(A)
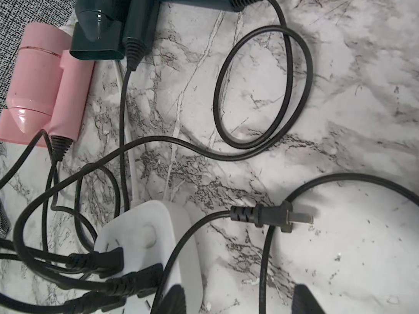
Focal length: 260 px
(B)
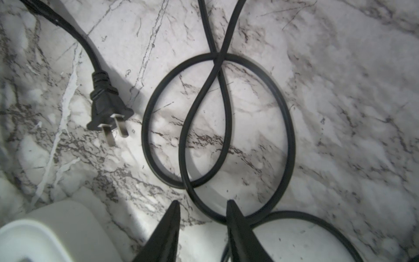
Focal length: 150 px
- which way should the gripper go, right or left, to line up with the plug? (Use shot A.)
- right
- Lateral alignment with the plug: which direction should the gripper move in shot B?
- left
